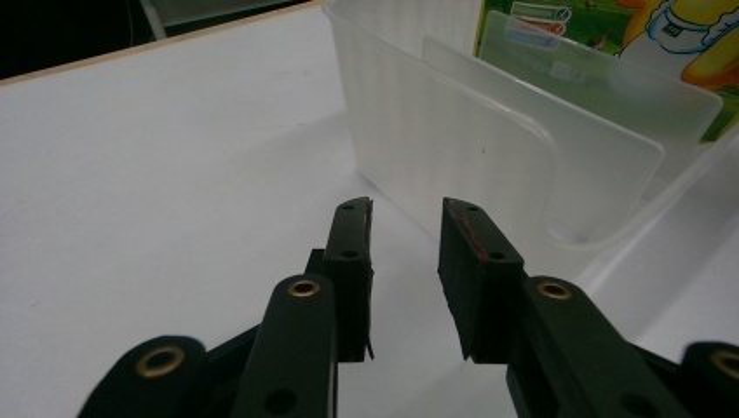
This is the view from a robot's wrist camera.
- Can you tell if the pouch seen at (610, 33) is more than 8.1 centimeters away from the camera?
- Yes.
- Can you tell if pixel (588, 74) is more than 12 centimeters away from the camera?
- Yes.
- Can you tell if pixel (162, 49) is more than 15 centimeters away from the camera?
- Yes.
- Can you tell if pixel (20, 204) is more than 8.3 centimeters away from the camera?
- Yes.
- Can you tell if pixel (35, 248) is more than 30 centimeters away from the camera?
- No.
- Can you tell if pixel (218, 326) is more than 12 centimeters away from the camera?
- Yes.
